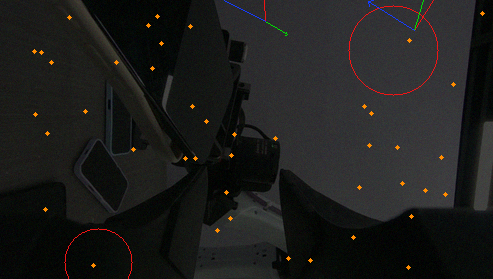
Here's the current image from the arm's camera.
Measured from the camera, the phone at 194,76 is 133 mm away.
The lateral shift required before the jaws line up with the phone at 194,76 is 24 mm left.
